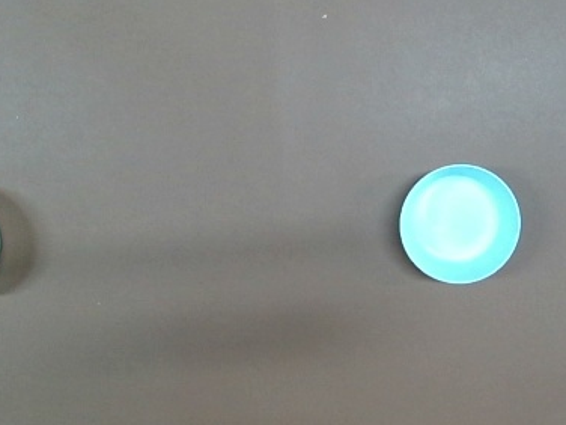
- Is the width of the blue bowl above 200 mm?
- No
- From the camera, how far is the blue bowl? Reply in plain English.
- The estimated depth of the blue bowl from the camera is 618 mm.
